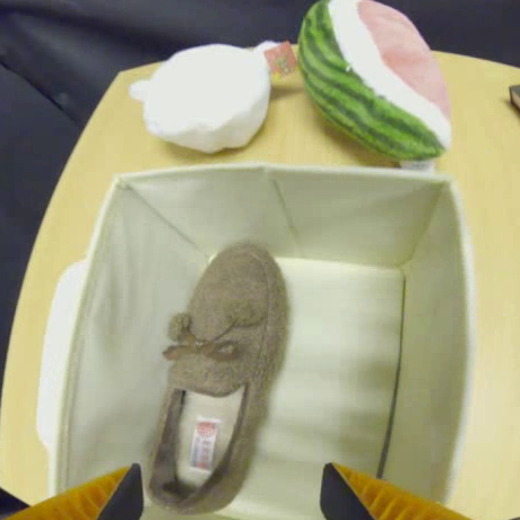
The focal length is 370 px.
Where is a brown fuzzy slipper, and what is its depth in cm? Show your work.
Position in the image: (228, 331)
Edges: (170, 368), (267, 391)
Apparent size = sqrt((267 - 170)^2 + (391 - 368)^2) = 100 px
True size ≈ 7.2 cm
Depth = focal length * true size / apparent size = 370 * 7.2 / 100 = 26.6 cm
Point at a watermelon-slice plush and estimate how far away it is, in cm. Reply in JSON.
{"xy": [374, 85], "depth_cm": 23.3}
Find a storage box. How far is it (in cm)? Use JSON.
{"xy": [360, 230], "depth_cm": 22.9}
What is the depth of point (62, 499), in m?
0.100
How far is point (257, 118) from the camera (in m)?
0.330
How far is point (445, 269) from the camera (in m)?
0.163
